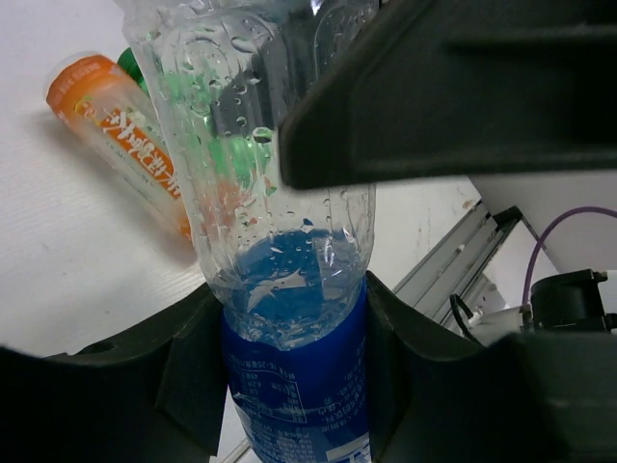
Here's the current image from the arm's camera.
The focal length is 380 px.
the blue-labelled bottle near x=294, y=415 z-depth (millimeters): 112
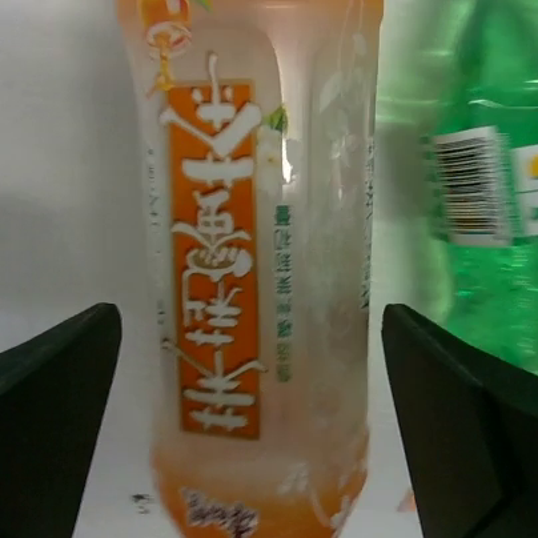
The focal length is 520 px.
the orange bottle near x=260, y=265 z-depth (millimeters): 119
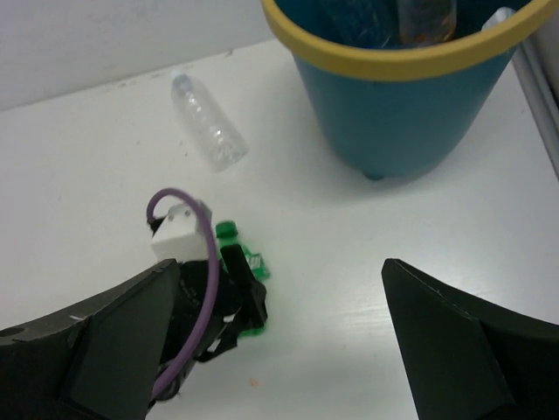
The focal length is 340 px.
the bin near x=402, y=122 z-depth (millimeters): 321
